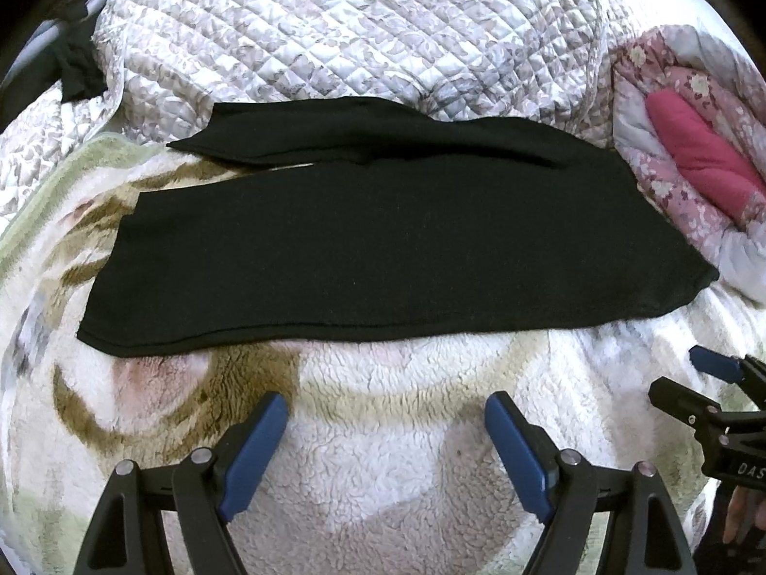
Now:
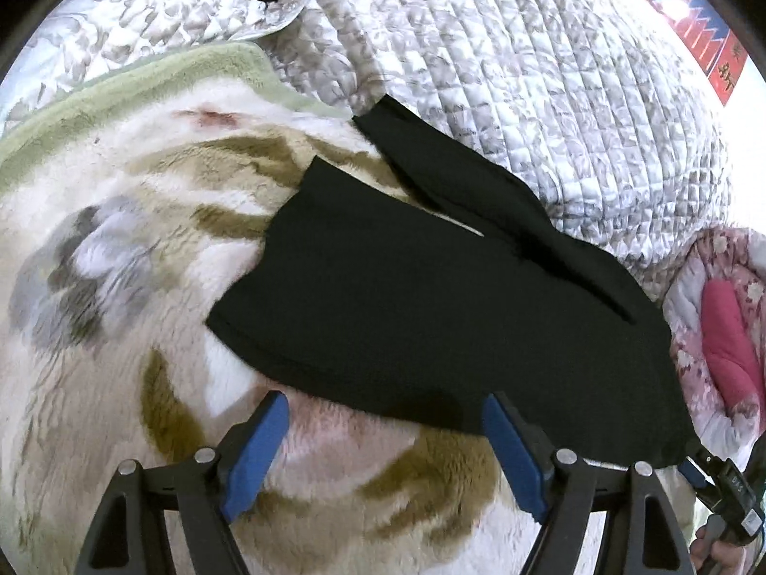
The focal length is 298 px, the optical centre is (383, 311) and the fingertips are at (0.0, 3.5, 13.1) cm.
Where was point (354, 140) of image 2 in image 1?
[173, 161]
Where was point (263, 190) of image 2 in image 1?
[103, 239]
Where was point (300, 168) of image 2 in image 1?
[131, 208]
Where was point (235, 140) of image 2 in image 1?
[84, 219]
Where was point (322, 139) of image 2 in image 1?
[145, 177]
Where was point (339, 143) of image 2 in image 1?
[159, 172]
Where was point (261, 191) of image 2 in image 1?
[102, 240]
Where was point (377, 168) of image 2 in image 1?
[198, 169]
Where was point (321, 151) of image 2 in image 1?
[145, 186]
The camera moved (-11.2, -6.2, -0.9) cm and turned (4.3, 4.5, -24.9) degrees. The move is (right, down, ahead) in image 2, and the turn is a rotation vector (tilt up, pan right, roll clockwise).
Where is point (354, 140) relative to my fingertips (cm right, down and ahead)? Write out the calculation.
Same point in image 1: (173, 161)
Lens distortion: too large to triangulate
Estimated depth ≈ 20.5 cm
Right of the camera ≈ -2.3 cm
Down from the camera ≈ -13.4 cm
Offset = (right, down, depth) - fingertips = (-2.3, -13.4, 20.5) - (0.0, 3.5, 13.1) = (-2.3, -16.9, 7.4) cm
Between the fingers? no
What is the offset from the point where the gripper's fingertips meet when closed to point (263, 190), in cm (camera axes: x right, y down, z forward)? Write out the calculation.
Same point in image 1: (103, 239)
Lens distortion: too large to triangulate
Estimated depth ≈ 14.1 cm
Right of the camera ≈ -6.4 cm
Down from the camera ≈ -6.5 cm
Offset = (right, down, depth) - fingertips = (-6.4, -6.5, 14.1) - (0.0, 3.5, 13.1) = (-6.4, -10.0, 1.0) cm
Between the fingers? no
